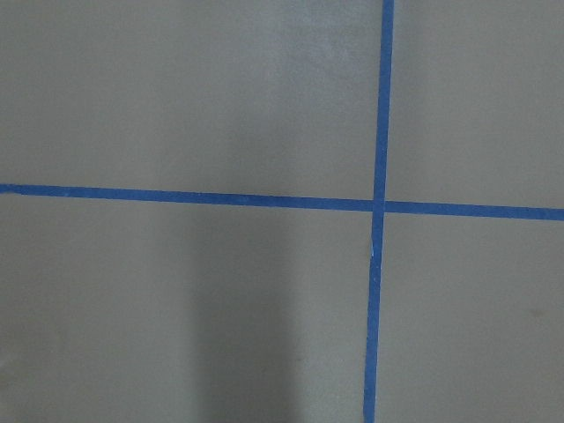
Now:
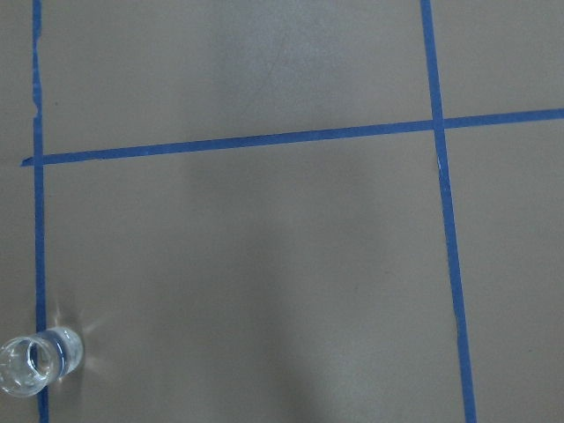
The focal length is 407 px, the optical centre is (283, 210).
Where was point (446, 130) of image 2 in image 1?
[386, 214]
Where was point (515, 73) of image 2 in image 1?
[471, 160]
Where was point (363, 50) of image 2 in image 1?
[309, 113]
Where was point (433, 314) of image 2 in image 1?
[341, 408]
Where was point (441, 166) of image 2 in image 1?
[373, 254]
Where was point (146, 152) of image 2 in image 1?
[68, 194]
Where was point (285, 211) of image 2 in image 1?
[202, 277]
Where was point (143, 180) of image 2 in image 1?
[62, 222]
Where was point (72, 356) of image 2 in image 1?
out of view
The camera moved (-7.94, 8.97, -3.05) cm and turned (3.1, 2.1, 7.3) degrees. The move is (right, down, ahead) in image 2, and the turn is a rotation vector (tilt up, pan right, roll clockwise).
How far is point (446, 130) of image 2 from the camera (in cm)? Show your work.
In image 1: (386, 214)
Lens distortion: small
With the camera's turn undone = (386, 214) rotated by (-3.1, -2.1, -7.3) degrees = (371, 224)
Parallax in y = 224 − 130 = 94 px
Pixels from centre = 224 − 210 = 14 px
Depth = (focal length × move down − pixels from centre × move ahead) / parallax = (407 × 8.97 − 14 × (-3.05)) / 94 = (3650.79 − (-42.7)) / 94 = 3693.49 / 94 = 39.3 cm
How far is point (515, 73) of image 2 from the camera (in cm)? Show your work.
In image 1: (471, 160)
Lens distortion: small
With the camera's turn undone = (471, 160) rotated by (-3.1, -2.1, -7.3) degrees = (446, 161)
Parallax in y = 161 − 73 = 88 px
Pixels from centre = 161 − 210 = -49 px
Depth = (focal length × move down − pixels from centre × move ahead) / parallax = (407 × 8.97 − (-49) × (-3.05)) / 88 = (3650.79 − 149.45) / 88 = 3501.34 / 88 = 39.8 cm
